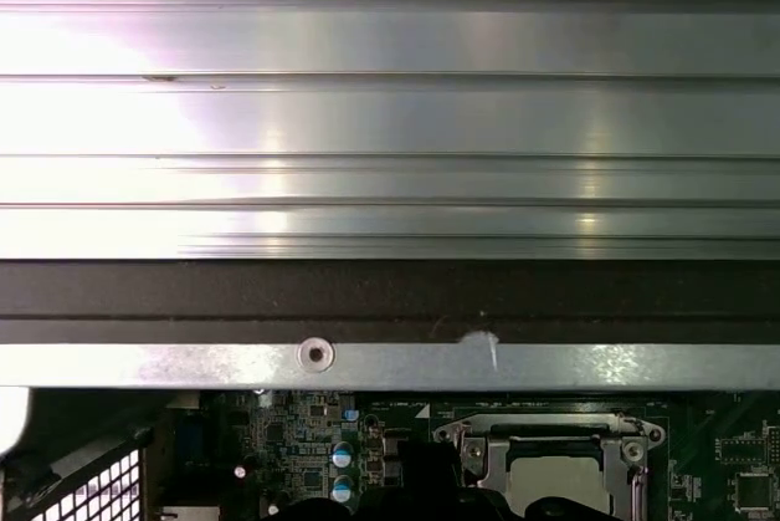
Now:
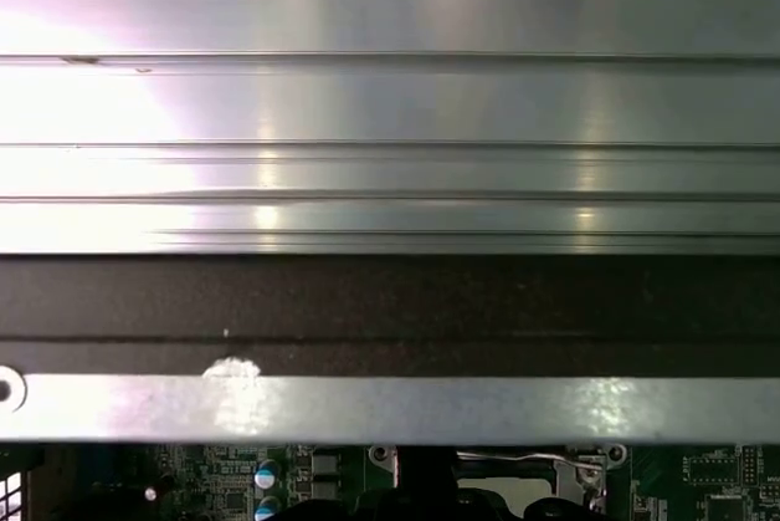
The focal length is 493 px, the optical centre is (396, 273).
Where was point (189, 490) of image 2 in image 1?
[270, 469]
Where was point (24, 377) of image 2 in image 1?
[332, 345]
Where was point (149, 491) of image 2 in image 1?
[239, 469]
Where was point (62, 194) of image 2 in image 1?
[144, 201]
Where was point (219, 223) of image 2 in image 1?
[288, 227]
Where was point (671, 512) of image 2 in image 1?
[704, 489]
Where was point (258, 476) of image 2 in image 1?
[336, 456]
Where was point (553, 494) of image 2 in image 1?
[600, 471]
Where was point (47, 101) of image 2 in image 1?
[133, 116]
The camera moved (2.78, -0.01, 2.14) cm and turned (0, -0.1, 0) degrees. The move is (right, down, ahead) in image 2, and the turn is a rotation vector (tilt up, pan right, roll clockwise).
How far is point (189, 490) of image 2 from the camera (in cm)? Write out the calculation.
Same point in image 1: (270, 469)
Lens distortion: small
With the camera's turn undone = (270, 469) rotated by (0, 0.1, 0) degrees = (271, 469)
Disparity in x = 271 - 189 = 82 px
Pixels from centre = 271 - 396 = -125 px
Depth = (focal length * move right - pixels from centre * move ahead) / disparity = (493 * 2.78 - (-125) * 2.14) / 82 = (1370.54 - (-267.5)) / 82 = 1638.04 / 82 = 20.0 cm
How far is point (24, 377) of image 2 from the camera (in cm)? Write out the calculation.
Same point in image 1: (332, 345)
Lens distortion: small
With the camera's turn undone = (332, 345) rotated by (0, 0.1, 0) degrees = (333, 345)
Disparity in x = 333 - 24 = 309 px
Pixels from centre = 333 - 396 = -63 px
Depth = (focal length * move right - pixels from centre * move ahead) / disparity = (493 * 2.78 - (-63) * 2.14) / 309 = (1370.54 - (-134.82)) / 309 = 1505.36 / 309 = 4.9 cm
